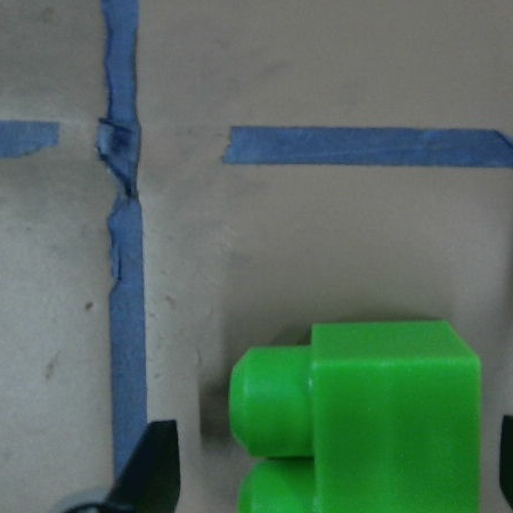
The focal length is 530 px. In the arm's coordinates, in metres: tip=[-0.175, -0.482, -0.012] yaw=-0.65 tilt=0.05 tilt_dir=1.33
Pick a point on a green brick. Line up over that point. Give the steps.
Green brick: pixel (369, 416)
Where the gripper would land: (336, 430)
Offset right in the image ≈ 0.006 m
Offset up in the image ≈ 0.021 m
Image right, in the arm's axes = (cos(yaw), sin(yaw)) = (cos(-0.65), sin(-0.65)) = (0.796, -0.605)
Image up, in the arm's axes = (-sin(yaw), cos(yaw)) = (0.605, 0.796)
Move = offset right × image right + offset up × image up = 0.006 × (0.796, -0.605) + 0.021 × (0.605, 0.796) = (0.017, 0.013) m
New position = tip + move = (-0.175, -0.482) + (0.017, 0.013) = (-0.158, -0.469) m
Length of the move = √(0.017² + 0.013²) = 0.021 m
Already lined up (within 0.02 m)? 0.021 ≥ 0.02, so no
